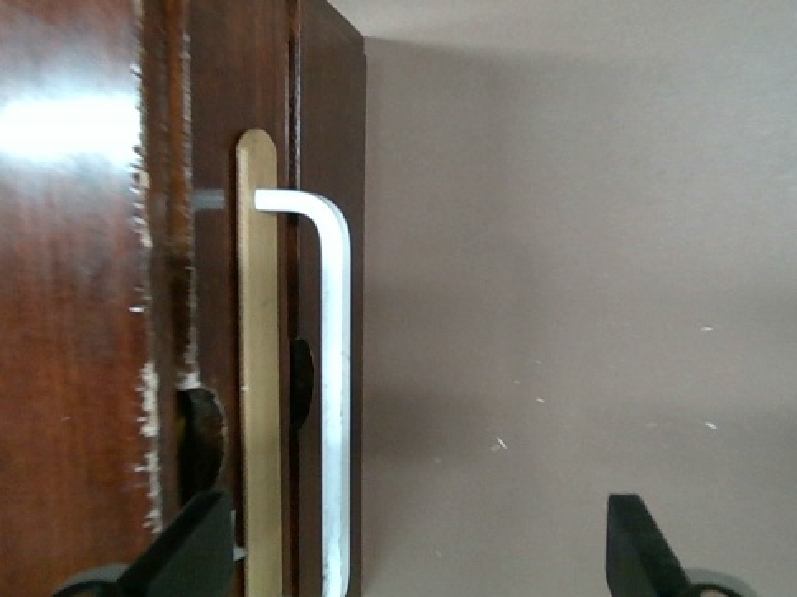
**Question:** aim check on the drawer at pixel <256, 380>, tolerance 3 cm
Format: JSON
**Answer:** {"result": false}

